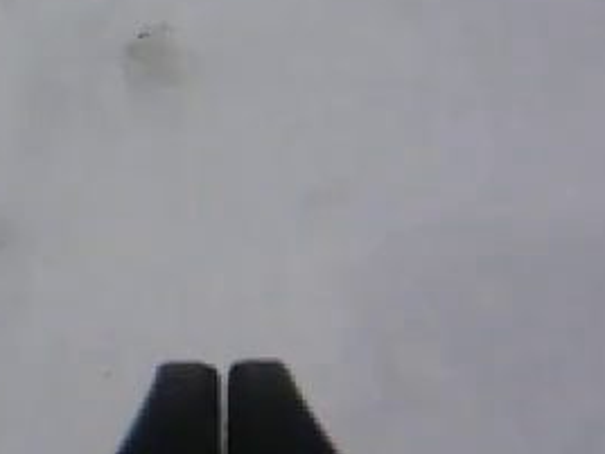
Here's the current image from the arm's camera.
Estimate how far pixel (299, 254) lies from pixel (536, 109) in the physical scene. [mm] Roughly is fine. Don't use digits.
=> Seventy-nine millimetres.
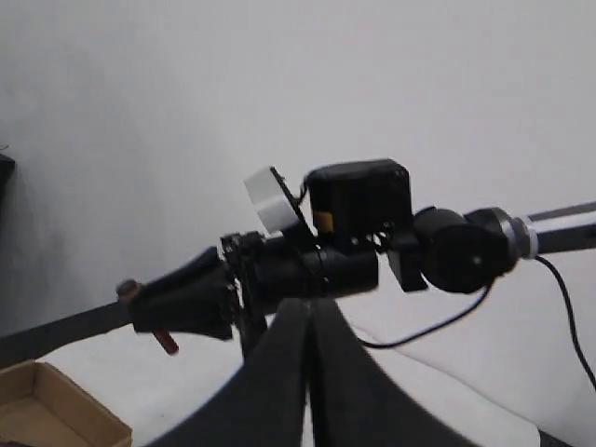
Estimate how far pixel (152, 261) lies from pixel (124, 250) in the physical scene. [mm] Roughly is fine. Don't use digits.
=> One hundred ten millimetres.
